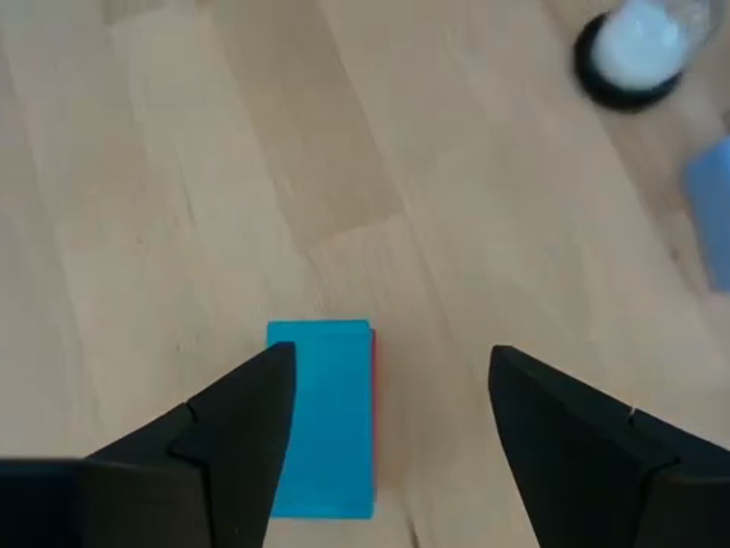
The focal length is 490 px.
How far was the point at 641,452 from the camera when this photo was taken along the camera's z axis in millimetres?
62

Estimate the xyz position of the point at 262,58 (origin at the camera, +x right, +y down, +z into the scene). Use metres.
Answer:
(-0.046, -0.096, 0.218)

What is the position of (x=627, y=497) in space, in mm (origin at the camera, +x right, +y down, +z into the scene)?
(33, 28, 62)

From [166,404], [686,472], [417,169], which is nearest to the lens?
[686,472]

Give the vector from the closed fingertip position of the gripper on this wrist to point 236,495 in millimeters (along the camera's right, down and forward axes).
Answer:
(-24, 11, -41)

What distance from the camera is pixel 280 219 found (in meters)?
0.20

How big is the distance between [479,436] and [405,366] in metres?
0.04

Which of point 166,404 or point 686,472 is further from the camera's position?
point 166,404

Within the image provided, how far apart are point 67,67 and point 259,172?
0.10 metres

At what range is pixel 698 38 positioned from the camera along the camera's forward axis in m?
0.20

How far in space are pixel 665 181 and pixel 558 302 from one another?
7.1cm

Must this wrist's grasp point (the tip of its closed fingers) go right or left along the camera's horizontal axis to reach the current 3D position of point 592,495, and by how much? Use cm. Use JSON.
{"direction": "right", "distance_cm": 2.6}

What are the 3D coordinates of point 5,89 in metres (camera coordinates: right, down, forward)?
(-0.161, -0.083, 0.212)

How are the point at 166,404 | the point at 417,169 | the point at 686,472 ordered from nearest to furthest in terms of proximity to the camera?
the point at 686,472
the point at 166,404
the point at 417,169

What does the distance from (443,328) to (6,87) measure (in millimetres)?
218

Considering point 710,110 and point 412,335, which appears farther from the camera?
point 710,110

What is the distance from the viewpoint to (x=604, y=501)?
0.07 m

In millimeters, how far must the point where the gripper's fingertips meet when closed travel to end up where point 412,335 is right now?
87

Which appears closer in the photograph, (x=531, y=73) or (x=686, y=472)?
(x=686, y=472)

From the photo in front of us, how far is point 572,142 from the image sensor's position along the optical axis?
0.21 metres

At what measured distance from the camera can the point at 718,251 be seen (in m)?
0.20

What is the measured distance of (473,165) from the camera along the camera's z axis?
211mm

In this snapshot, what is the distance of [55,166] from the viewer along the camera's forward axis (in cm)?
20.5

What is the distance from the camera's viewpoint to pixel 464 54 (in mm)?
221

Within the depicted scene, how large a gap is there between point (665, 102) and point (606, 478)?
20.8 cm

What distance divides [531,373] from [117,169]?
7.46 inches

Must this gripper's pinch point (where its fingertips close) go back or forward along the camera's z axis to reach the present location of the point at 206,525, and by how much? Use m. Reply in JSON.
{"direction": "back", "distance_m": 0.051}
